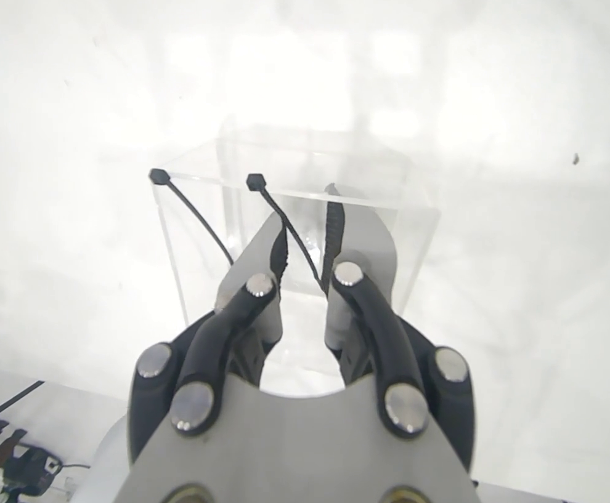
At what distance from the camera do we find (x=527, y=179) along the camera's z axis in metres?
0.10

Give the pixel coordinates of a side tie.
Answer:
(160, 176)

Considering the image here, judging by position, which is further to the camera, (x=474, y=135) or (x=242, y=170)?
(x=242, y=170)

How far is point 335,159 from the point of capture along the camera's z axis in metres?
0.12

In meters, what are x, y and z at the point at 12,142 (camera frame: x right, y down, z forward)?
(-0.152, -0.058, 0.146)

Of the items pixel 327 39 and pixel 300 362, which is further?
pixel 300 362

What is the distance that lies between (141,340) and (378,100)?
25.6cm

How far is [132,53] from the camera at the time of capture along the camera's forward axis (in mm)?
104

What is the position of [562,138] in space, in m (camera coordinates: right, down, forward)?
(0.096, -0.042, 0.090)

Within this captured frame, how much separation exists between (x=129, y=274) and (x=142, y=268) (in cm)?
1.4

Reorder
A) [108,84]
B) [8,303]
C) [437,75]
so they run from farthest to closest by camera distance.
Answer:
[8,303], [108,84], [437,75]

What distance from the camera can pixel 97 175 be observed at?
0.15m

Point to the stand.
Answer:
[403, 195]

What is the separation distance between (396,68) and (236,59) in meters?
0.06

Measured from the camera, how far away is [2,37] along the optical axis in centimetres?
11.0

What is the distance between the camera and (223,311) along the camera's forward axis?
83mm

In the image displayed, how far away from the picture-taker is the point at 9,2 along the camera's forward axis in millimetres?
100

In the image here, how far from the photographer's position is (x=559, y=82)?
80 millimetres

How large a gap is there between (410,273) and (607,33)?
0.374ft
